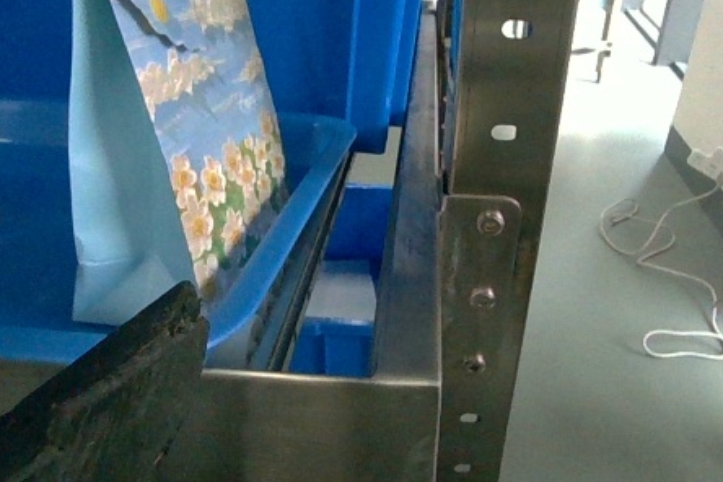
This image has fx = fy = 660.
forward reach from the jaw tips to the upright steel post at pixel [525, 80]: 18 centimeters
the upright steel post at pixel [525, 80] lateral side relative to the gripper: right
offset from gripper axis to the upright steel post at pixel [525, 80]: right by 3 centimeters, then down by 4 centimeters
